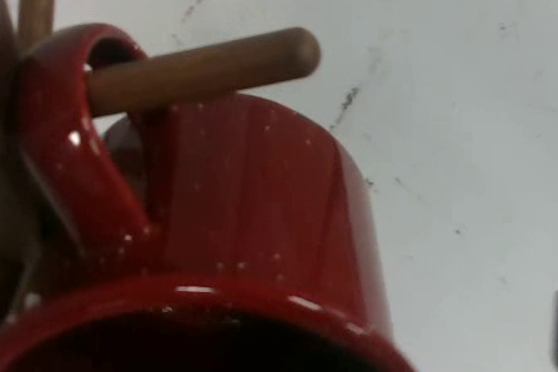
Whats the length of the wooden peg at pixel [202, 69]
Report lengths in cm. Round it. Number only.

5

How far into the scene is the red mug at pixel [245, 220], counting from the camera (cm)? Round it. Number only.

16

